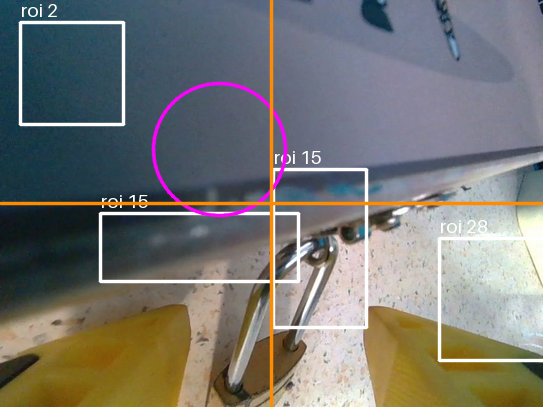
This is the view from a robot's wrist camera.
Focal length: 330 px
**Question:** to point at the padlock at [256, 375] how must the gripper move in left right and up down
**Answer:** Left: 0.006 metres / down: 0.021 metres

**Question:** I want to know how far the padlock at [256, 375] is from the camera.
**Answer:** 0.102 metres

